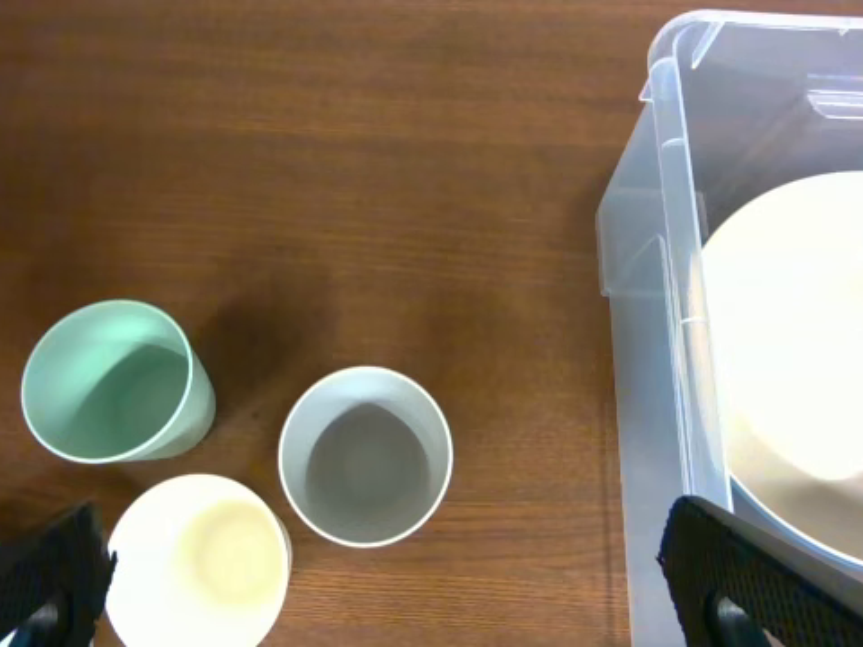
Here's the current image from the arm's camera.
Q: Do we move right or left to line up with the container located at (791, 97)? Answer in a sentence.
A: With respect to the fingers, the container is located on the right.
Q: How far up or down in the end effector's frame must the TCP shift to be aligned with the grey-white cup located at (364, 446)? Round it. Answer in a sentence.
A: In the gripper frame, the vertical correction needed to align with the grey-white cup located at (364, 446) is 5 inches down.
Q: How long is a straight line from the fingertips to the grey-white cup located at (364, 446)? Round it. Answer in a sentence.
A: From the fingertips, the distance to the grey-white cup located at (364, 446) comes to 10 inches.
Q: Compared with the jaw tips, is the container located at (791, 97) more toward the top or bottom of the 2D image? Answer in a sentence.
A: The container located at (791, 97) is closer to the top edge than the jaw tips.
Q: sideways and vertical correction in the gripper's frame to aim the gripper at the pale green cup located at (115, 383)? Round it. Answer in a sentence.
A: The in-plane displacement from the gripper axis to the pale green cup located at (115, 383) amounts to 6 inches left and 4 inches down.
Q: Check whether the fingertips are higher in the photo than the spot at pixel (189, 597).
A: Yes.
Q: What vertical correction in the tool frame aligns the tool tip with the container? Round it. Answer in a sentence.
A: The up/down offset of the container from the tool axis, in the end effector's frame, is 2 inches up.
